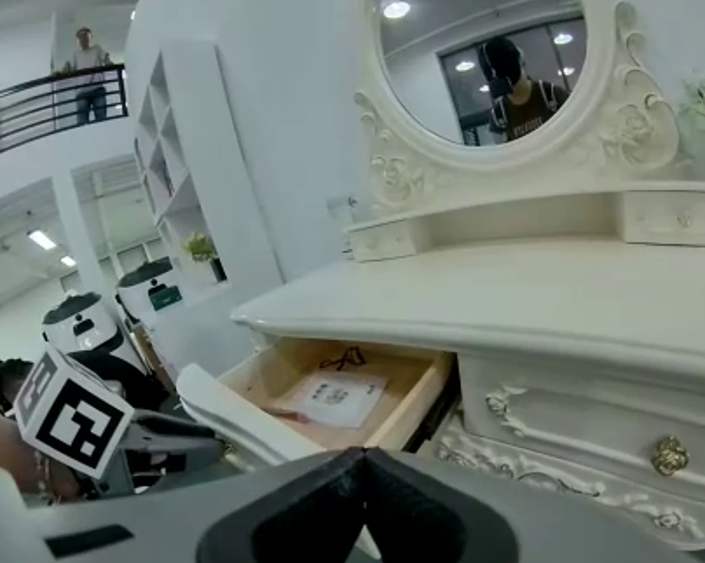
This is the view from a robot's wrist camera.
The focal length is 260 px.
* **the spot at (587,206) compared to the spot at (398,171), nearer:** the spot at (587,206)
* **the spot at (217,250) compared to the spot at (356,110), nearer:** the spot at (356,110)
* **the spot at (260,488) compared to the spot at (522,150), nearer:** the spot at (260,488)
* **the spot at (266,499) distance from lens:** 2.3 in
